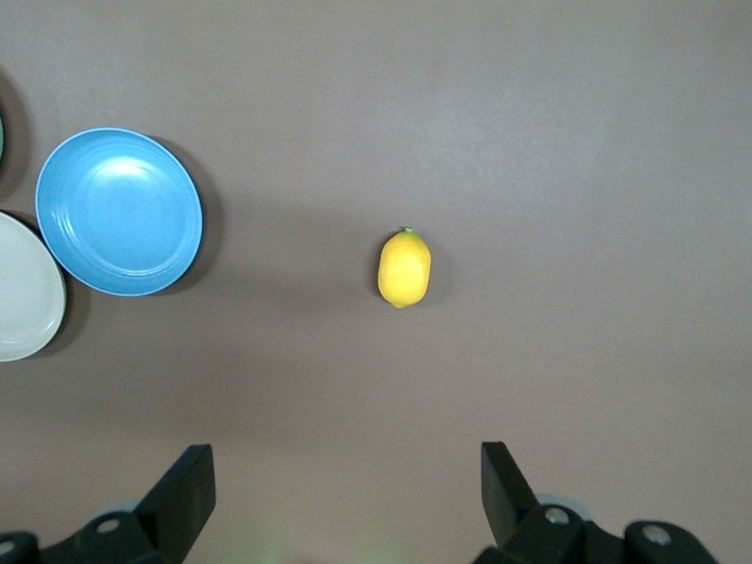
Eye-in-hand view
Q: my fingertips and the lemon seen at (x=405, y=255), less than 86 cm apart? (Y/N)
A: Y
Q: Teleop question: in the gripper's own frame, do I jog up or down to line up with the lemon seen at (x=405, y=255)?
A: up
